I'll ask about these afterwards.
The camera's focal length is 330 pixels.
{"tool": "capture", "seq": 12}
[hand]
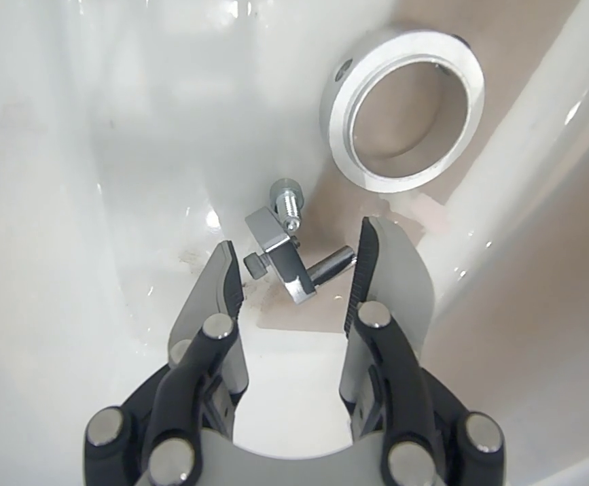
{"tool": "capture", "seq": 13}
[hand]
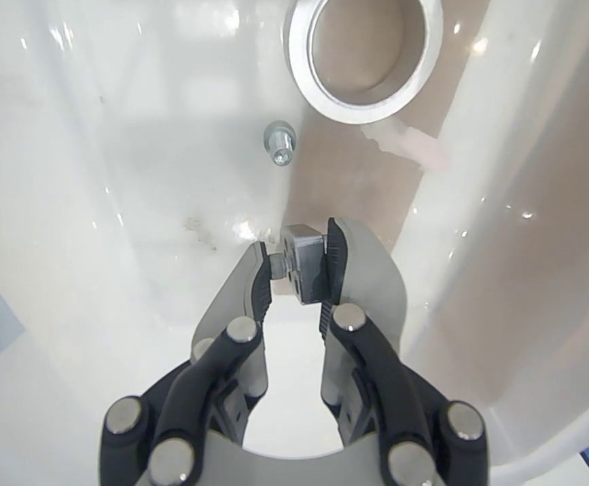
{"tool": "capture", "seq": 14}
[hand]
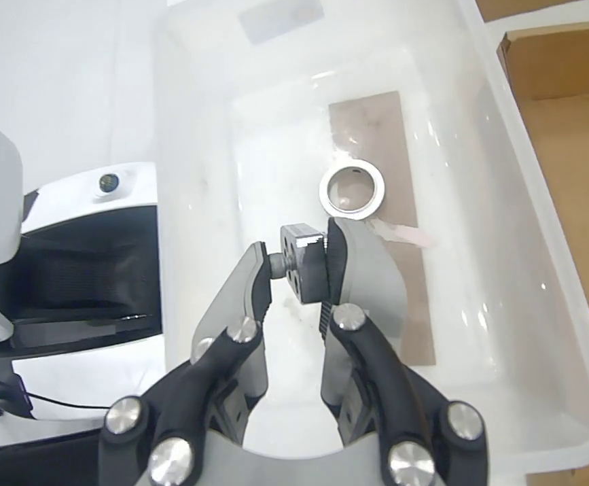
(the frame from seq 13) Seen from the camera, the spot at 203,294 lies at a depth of 17.6cm.
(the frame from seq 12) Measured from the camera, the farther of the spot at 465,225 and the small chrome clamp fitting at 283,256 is the spot at 465,225.
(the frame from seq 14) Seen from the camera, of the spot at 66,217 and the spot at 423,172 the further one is the spot at 66,217.
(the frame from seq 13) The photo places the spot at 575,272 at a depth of 12.7cm.
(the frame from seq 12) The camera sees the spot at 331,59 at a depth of 10.0cm.
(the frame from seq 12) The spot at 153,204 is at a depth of 12.2cm.
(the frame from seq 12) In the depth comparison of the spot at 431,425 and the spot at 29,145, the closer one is the spot at 431,425.
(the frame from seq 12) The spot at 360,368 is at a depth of 8.4cm.
